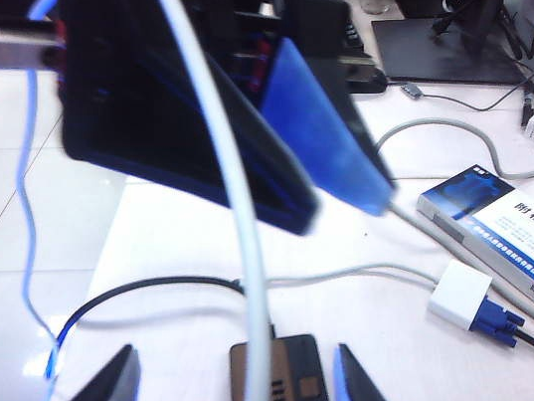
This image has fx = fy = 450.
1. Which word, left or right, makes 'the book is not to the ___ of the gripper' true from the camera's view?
left
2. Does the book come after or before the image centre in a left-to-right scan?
after
